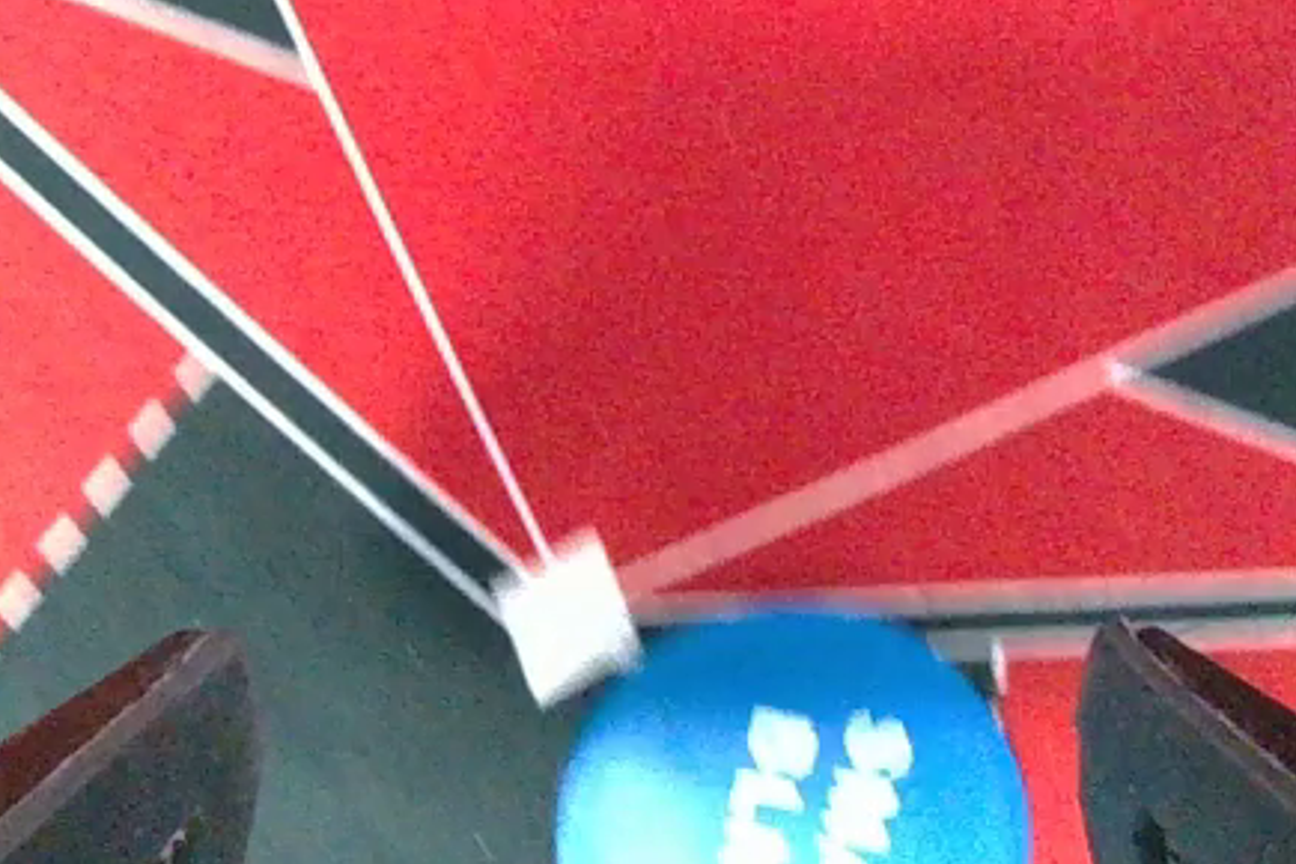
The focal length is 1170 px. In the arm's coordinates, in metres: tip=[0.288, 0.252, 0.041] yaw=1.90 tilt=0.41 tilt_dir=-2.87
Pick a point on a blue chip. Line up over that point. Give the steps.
Blue chip: at (793, 814)
Going straight down, the gripper lands at: (659, 609)
Offset right in the image ≈ 0.013 m
Offset up in the image ≈ -0.018 m
Image right, in the arm's axes = (cos(yaw), sin(yaw)) = (cos(1.90), sin(1.90)) = (-0.323, 0.946)
Image up, in the arm's axes = (-sin(yaw), cos(yaw)) = (-0.946, -0.323)
Move = offset right × image right + offset up × image up = 0.013 × (-0.323, 0.946) + (-0.018) × (-0.946, -0.323) = (0.013, 0.018) m
Goal = tip + move = (0.288, 0.252) + (0.013, 0.018) = (0.301, 0.270) m
Distance to move = √(0.013² + 0.018²) = 0.022 m
Lined up before moving (within 0.02 m)? 0.022 ≥ 0.02, so no
